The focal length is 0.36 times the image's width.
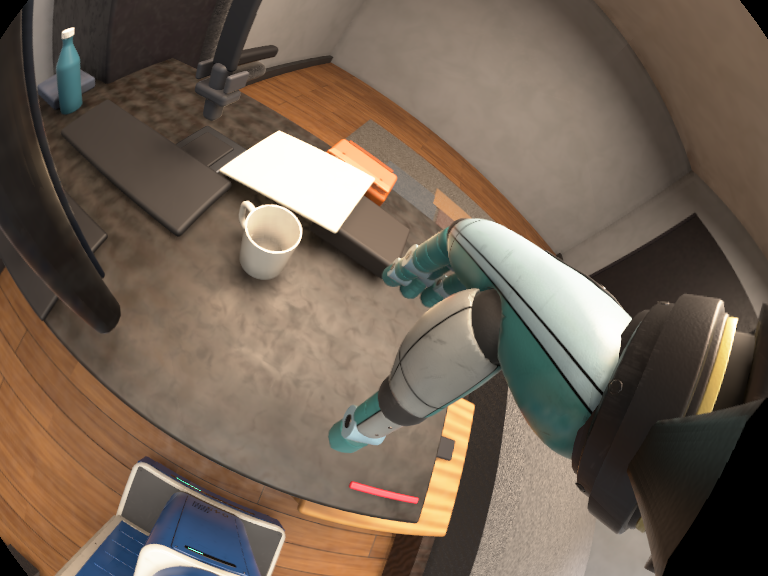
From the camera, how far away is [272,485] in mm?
291

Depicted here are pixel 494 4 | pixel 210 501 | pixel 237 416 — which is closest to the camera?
pixel 237 416

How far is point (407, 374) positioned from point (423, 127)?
3.60 m

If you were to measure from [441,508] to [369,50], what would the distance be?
13.136 feet

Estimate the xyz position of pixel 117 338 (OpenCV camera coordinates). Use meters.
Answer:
(-0.367, 0.070, 0.249)

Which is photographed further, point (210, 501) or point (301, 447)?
point (210, 501)

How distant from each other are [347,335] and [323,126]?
6.775 ft

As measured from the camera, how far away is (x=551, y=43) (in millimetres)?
1765

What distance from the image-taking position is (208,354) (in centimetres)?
32.4

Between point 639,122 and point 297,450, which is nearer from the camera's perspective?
point 297,450

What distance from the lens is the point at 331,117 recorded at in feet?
6.73

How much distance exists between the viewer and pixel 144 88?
0.39m

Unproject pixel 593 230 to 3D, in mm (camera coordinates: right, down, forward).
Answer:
(3209, -881, 3314)

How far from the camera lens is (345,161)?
564 mm

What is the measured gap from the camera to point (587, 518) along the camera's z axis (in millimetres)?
1067

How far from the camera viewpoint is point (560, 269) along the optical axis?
7.3 centimetres

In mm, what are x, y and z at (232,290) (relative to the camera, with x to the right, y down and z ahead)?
(-234, 4, 382)

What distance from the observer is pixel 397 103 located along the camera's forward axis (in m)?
2.96

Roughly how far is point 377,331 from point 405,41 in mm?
3455

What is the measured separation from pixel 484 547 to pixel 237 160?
4.627 ft

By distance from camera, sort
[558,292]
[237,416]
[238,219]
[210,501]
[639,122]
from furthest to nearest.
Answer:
[639,122], [210,501], [238,219], [237,416], [558,292]

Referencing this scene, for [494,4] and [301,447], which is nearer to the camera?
[301,447]

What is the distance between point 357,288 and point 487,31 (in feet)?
11.06
